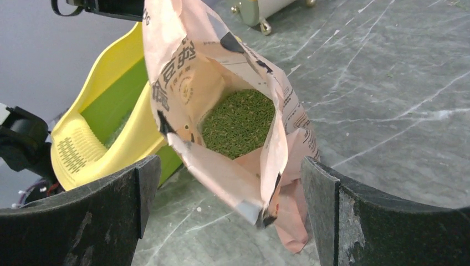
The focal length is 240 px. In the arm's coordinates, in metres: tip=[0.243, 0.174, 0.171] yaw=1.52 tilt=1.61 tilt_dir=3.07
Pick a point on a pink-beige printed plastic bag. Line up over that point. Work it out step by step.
Pink-beige printed plastic bag: at (265, 201)
Where the gripper would land: (286, 242)
Offset right in the picture ≈ 0.013 m (measured parallel to the ground, though from here the point appears left of the landing spot)
Offset up in the picture ≈ -0.015 m (measured parallel to the ground, though from here the point appears above the landing spot)
Picture right, in the arm's axes = (cos(yaw), sin(yaw)) = (cos(1.52), sin(1.52)) = (0.051, 0.999)
Picture up, in the arm's axes = (-sin(yaw), cos(yaw)) = (-0.999, 0.051)
Move = offset right × picture right + offset up × picture up = 0.013 × (0.051, 0.999) + (-0.015) × (-0.999, 0.051) = (0.016, 0.012) m
Target = tip + move = (0.243, 0.174) + (0.016, 0.012) = (0.259, 0.186) m
Length of the move = √(0.016² + 0.012²) = 0.02000 m
Lined up to begin with (within 0.02 m)? 0.02000 ≥ 0.02, so no
